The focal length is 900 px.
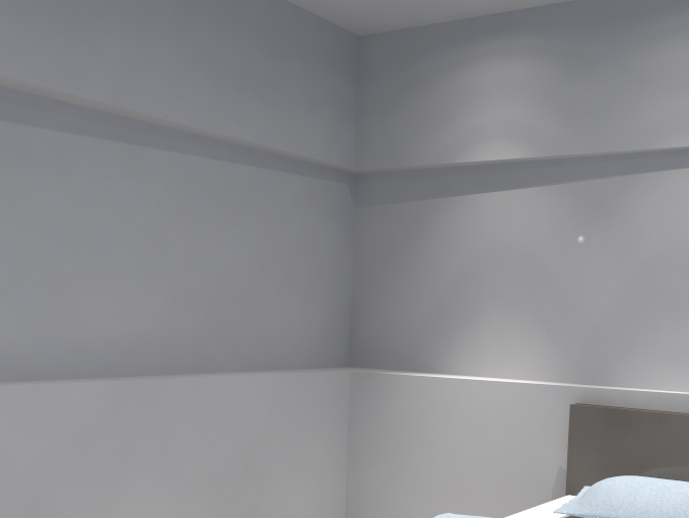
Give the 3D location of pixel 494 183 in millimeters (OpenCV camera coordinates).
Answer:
(773, -389, 4603)

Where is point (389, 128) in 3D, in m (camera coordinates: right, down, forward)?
(0.24, -0.71, 4.91)

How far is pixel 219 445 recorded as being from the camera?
4062 mm

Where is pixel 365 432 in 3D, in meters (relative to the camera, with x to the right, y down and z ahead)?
(0.11, 0.90, 4.67)

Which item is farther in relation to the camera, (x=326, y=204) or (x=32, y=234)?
(x=326, y=204)

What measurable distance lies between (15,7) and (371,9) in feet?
6.13

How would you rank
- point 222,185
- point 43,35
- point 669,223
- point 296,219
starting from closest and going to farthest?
point 43,35 < point 669,223 < point 222,185 < point 296,219

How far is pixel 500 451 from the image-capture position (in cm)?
427

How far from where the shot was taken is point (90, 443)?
3572 mm

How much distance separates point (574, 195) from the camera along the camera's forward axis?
4323mm

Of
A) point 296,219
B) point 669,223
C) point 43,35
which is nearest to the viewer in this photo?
point 43,35

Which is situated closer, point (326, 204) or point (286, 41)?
point (286, 41)

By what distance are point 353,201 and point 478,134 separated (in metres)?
0.90

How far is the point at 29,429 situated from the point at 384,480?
1.88m

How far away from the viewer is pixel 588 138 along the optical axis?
423cm

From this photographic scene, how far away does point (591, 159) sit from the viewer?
4.29 meters

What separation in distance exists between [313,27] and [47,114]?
162 cm

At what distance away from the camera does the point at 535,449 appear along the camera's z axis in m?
4.18

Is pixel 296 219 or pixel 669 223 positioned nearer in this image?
pixel 669 223

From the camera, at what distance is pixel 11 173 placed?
3492 mm

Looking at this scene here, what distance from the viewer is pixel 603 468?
389 centimetres

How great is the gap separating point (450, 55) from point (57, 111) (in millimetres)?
2047

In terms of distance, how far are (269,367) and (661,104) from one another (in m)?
2.28
